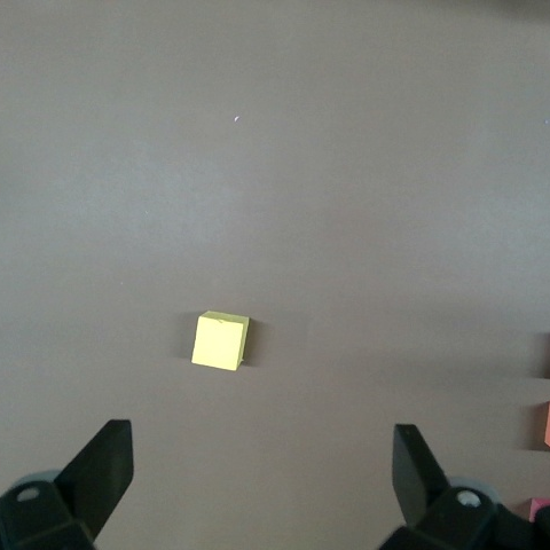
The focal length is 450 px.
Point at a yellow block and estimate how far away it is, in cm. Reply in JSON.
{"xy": [220, 331], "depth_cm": 57.6}
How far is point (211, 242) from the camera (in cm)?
62.5
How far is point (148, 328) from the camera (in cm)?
63.7
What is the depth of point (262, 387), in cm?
63.9
